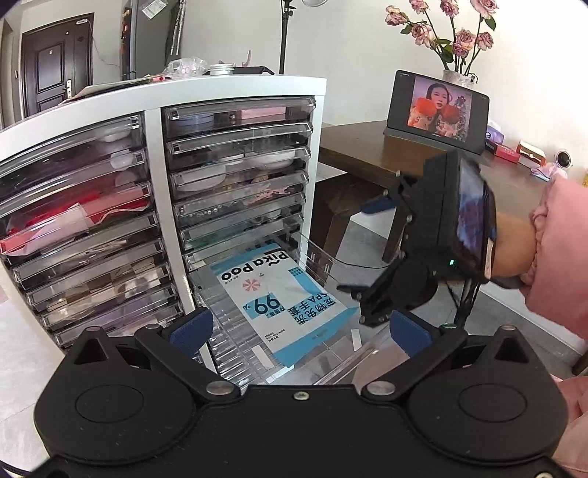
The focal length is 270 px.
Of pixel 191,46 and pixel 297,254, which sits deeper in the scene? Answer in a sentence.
Pixel 191,46 is the farther one.

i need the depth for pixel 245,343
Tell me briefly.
Close to 36.4 cm.

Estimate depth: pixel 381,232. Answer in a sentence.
I'd estimate 142.7 cm.

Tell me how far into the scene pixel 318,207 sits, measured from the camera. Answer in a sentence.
Pixel 318,207 sits about 61.2 cm away.

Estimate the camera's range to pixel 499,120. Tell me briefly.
Maybe 75.8 cm.

